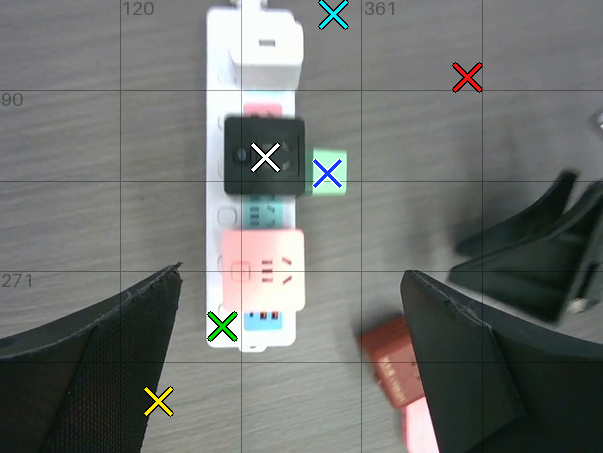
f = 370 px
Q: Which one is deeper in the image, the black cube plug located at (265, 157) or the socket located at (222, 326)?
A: the socket
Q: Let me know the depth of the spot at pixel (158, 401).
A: 34.3 cm
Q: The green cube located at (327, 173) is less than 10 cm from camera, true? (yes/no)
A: no
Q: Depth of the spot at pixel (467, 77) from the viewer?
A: 37.7 cm
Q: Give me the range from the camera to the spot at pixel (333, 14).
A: 36.5 cm
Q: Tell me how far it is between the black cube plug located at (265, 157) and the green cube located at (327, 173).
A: 8.2 cm
